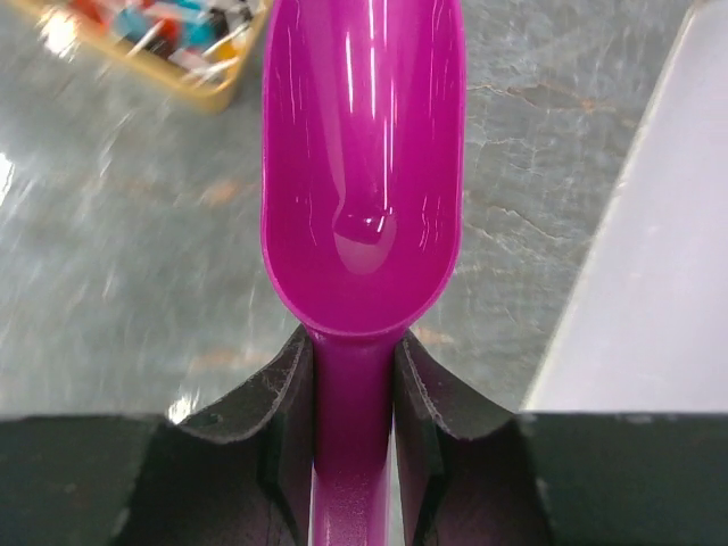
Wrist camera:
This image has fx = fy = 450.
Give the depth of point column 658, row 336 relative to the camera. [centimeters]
30.2 centimetres

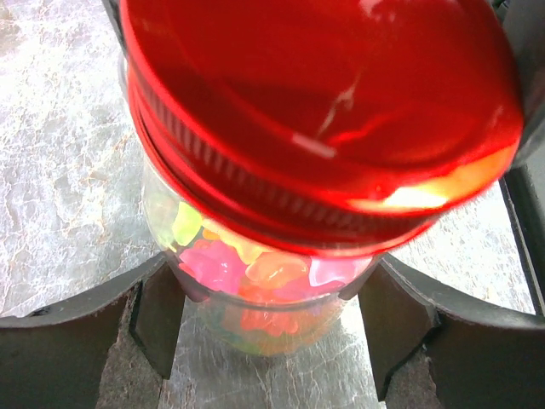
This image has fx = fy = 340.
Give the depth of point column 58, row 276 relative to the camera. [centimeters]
16.9 centimetres

